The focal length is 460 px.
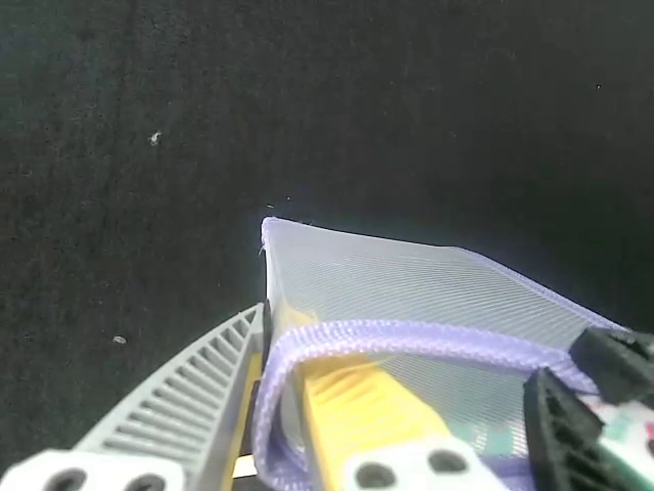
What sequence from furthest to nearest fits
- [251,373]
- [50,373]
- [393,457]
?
[50,373]
[251,373]
[393,457]

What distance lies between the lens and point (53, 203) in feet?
0.954

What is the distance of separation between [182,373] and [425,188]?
0.259m

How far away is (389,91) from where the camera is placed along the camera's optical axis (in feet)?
1.086

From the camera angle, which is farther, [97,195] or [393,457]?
[97,195]

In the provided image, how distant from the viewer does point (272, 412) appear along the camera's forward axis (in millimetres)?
105

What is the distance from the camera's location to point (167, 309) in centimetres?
28.8

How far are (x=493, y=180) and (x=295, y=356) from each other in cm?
27.6

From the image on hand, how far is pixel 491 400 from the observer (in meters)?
0.152

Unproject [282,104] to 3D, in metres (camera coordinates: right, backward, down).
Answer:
(-0.023, -0.319, -0.092)

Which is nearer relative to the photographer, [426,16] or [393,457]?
[393,457]

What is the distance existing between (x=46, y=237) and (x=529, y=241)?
12.68 inches

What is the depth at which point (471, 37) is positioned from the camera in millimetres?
344

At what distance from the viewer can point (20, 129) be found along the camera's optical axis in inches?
11.61

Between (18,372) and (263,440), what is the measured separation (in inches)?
9.55

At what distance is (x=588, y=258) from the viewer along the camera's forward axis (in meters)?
0.335

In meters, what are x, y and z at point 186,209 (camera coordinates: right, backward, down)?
(-0.083, -0.299, -0.019)

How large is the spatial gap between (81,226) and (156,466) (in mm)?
254

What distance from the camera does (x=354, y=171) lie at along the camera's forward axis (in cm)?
32.3

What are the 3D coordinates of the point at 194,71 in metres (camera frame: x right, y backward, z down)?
(-0.080, -0.311, -0.112)

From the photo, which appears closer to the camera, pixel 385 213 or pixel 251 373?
pixel 251 373

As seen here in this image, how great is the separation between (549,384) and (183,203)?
0.803 ft

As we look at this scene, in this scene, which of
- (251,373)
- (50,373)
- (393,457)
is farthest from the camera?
(50,373)
